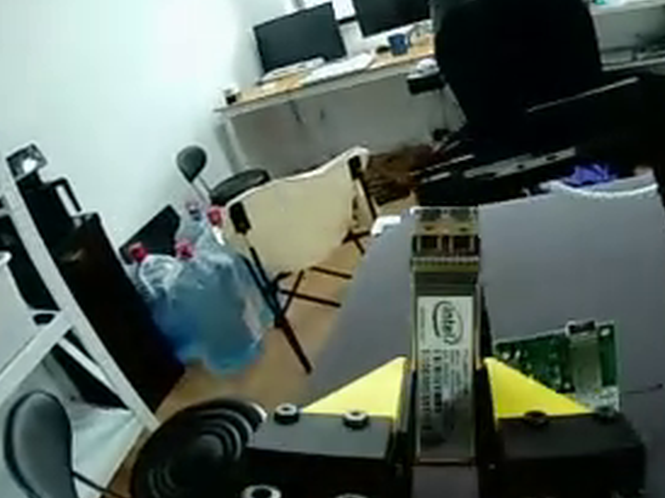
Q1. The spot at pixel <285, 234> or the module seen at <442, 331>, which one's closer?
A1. module seen at <442, 331>

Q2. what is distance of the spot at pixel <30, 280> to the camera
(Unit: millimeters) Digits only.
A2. 1488

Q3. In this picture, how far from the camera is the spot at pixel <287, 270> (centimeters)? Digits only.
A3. 162.8

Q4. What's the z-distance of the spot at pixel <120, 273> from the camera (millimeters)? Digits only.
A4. 1766

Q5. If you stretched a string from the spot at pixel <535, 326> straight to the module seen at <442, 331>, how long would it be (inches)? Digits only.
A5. 15.5

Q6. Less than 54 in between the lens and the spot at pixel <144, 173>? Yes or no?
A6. no

